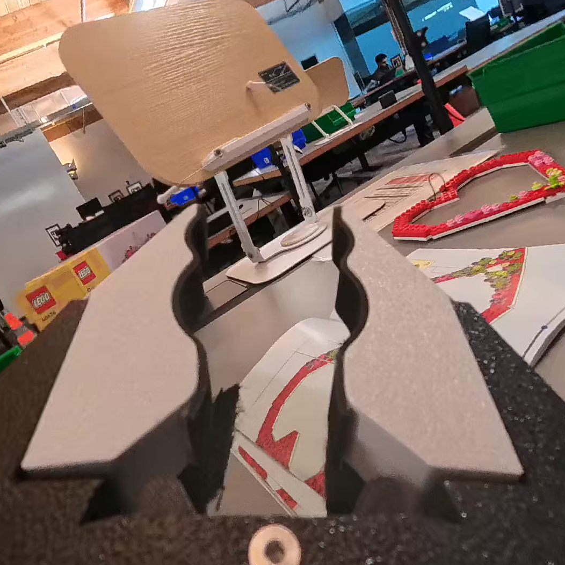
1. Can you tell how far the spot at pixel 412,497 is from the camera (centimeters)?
Roughly 6.8 cm.
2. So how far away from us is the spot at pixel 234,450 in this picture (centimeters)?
Roughly 28.1 cm.
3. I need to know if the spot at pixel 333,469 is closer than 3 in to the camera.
Nope.
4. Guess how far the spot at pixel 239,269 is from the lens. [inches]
Roughly 25.5 in.
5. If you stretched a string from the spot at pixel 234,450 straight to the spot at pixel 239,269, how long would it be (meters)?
Roughly 0.390 m.
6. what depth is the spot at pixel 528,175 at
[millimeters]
Roughly 457 mm.
